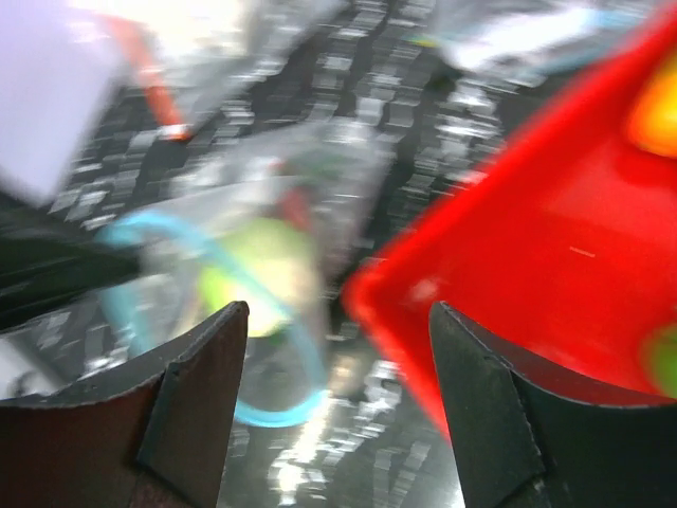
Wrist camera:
Operator: How much space is there between your fingertips and the lime-green round fruit @ <273, 251>?
Robot: 7 inches
